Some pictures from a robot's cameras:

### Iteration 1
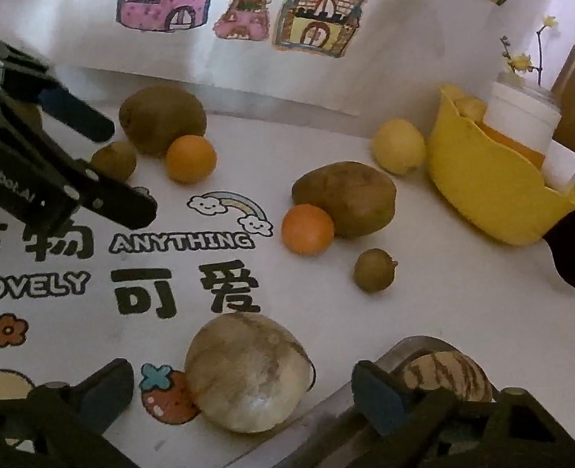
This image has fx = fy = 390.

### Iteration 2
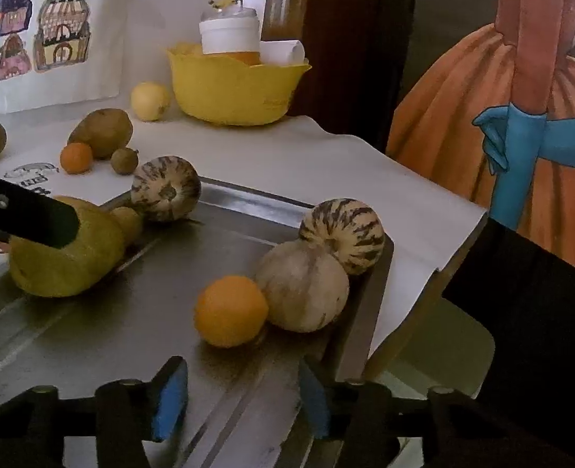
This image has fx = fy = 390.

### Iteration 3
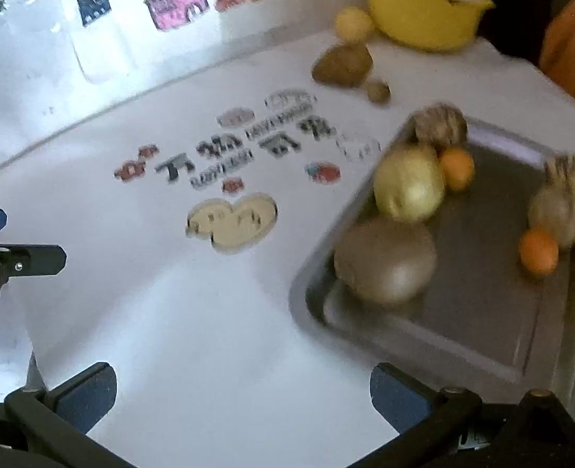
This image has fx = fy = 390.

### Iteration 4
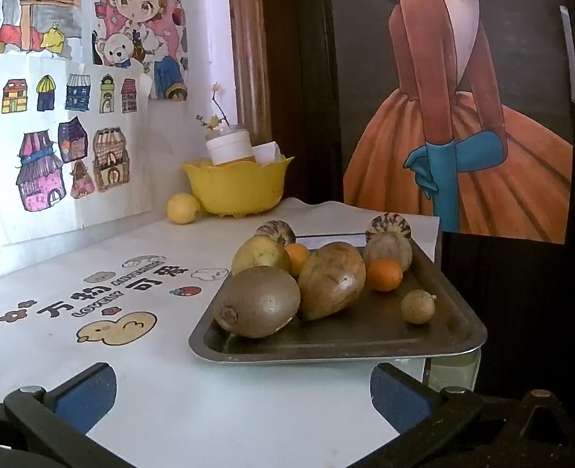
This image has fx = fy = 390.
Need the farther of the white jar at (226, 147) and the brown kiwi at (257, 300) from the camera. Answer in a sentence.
It's the white jar.
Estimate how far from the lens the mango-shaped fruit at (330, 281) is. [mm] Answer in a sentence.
I'd estimate 305mm.
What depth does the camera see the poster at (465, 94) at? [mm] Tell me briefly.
Close to 842mm.
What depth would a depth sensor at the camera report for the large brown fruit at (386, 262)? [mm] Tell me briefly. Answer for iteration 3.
261mm.
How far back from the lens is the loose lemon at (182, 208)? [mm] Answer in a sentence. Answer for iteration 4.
The loose lemon at (182, 208) sits about 677mm away.
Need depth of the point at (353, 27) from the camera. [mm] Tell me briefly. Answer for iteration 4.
903mm from the camera.
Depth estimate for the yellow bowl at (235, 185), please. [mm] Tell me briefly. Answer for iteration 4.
Maybe 685mm.
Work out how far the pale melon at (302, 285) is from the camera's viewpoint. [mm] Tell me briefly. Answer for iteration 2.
188mm.
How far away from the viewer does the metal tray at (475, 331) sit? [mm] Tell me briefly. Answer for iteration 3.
274mm.
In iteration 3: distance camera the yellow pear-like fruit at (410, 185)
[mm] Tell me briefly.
Around 297mm.
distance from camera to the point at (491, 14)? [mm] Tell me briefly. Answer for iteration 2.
Roughly 557mm.
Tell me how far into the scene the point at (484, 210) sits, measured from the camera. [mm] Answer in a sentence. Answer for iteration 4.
The point at (484, 210) sits about 890mm away.
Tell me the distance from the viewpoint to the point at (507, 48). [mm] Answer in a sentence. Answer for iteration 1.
It's 393mm away.
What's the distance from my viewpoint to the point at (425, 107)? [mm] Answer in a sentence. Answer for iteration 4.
I'd say 890mm.
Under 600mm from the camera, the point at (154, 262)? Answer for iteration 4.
yes
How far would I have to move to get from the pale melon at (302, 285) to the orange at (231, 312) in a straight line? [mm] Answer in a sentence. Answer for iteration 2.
It comes to 39mm.
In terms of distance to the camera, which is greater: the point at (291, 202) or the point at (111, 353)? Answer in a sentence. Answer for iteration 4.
The point at (291, 202) sits farther back.
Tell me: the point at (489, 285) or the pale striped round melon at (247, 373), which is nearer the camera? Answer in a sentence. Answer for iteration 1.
That's the pale striped round melon at (247, 373).
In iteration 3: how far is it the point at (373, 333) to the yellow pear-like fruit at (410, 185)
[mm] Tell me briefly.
Around 116mm, point to point.
